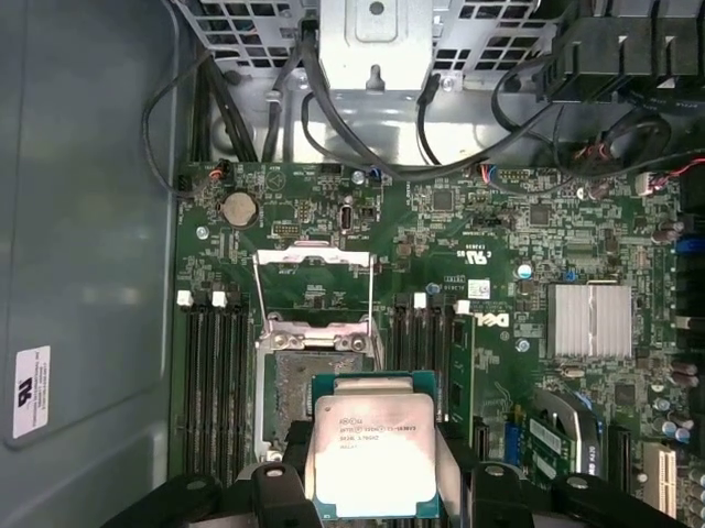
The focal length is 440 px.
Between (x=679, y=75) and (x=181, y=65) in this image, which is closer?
(x=679, y=75)

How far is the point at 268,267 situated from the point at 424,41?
149 millimetres

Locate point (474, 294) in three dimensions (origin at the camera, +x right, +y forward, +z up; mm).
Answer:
(74, 261, -15)

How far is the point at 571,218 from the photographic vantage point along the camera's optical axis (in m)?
0.261

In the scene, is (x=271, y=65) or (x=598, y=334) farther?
(x=271, y=65)

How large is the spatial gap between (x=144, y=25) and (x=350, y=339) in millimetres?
203

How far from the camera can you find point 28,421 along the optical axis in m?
0.154

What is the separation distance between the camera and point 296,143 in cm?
28.1

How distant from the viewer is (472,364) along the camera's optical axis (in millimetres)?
227

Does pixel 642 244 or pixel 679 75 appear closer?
pixel 679 75

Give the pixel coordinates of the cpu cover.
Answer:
[313, 256]

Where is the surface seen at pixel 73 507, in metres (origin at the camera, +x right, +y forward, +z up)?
(-0.117, 0.183, -0.101)

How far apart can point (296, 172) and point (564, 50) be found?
153 mm

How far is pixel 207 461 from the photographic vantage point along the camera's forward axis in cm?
26.0

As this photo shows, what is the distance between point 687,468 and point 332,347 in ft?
0.717

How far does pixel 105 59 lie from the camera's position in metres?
0.192

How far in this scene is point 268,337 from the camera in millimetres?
260

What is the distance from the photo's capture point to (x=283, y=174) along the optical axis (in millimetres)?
268

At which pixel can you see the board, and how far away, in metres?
(485, 220), 0.255 metres
